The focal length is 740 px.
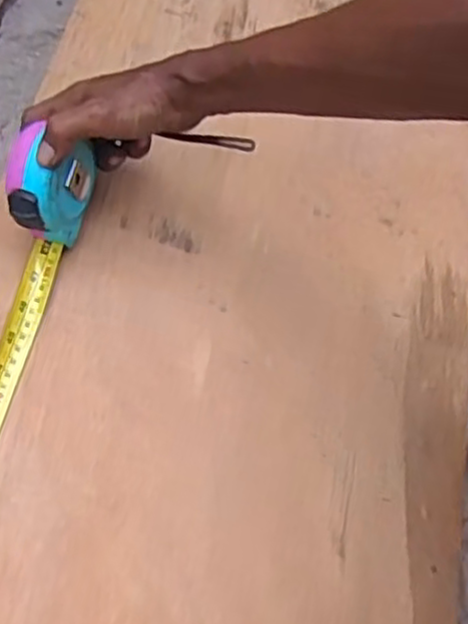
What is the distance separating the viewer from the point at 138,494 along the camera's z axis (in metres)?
0.50

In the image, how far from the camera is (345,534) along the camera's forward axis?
53.4 cm

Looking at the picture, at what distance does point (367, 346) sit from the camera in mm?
601

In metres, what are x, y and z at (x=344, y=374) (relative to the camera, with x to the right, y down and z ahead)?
(0.084, 0.048, 0.585)

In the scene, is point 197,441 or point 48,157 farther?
point 197,441

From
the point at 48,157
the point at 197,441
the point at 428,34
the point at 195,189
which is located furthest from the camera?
the point at 195,189

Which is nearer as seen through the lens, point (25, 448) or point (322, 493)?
point (25, 448)

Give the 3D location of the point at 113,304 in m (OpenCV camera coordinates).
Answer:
(-0.091, -0.006, 0.549)

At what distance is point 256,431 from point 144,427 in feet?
0.27

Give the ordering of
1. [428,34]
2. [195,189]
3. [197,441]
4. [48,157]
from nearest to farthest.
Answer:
[428,34] → [48,157] → [197,441] → [195,189]

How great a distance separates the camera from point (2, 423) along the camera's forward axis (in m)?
0.49

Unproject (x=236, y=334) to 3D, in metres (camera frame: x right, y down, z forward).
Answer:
(0.001, 0.017, 0.569)

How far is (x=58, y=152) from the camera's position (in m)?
0.47

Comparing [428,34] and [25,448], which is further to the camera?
[25,448]

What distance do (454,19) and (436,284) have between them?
0.31 meters

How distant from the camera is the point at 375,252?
64.0 cm

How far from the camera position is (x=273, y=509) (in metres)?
0.53

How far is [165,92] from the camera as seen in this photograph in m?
0.48

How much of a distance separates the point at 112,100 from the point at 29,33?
47.8cm

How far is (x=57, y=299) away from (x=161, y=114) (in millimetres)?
160

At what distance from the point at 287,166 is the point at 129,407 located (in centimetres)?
25.8

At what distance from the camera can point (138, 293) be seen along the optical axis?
0.56m

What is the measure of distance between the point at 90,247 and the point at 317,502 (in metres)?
0.25
